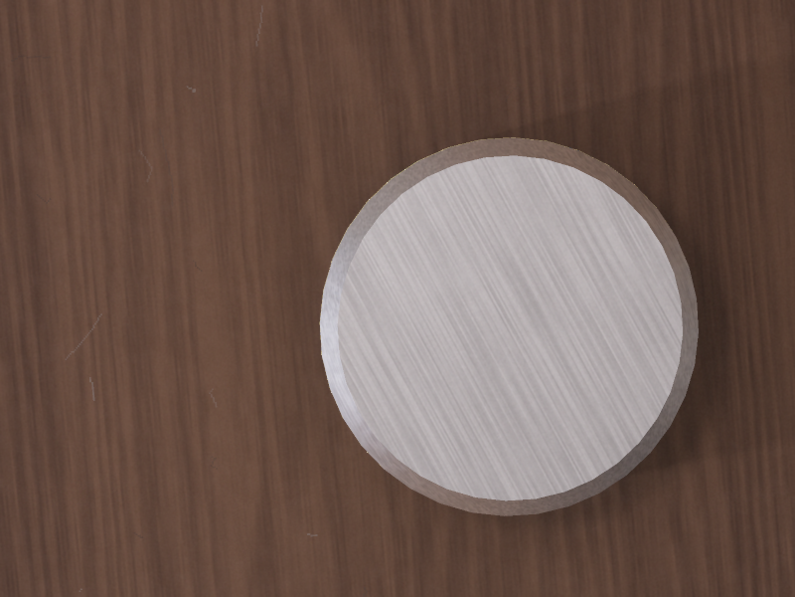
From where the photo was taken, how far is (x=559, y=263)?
21.38 inches

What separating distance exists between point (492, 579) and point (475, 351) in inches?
2.64

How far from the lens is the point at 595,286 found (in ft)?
1.78

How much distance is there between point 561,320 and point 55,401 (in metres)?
0.12

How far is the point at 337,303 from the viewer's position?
0.54 m

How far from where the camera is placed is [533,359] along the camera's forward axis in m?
0.54

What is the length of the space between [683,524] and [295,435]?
9.5 cm

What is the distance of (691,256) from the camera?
1.897ft

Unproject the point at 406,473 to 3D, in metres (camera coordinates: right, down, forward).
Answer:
(0.002, 0.039, 0.547)

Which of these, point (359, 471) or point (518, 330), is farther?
point (359, 471)

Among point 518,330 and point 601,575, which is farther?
point 601,575

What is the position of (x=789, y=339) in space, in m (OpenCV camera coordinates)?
(0.093, 0.010, 0.579)

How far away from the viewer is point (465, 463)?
0.55 m

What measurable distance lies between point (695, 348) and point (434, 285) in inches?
2.38

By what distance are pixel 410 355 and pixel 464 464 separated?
0.03 meters

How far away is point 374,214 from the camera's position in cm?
54.4

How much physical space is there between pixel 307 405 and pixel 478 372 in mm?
54

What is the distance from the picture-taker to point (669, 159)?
0.58 meters

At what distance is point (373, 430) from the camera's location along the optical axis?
1.788 feet

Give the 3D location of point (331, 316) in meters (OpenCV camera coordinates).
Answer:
(-0.015, 0.004, 0.545)
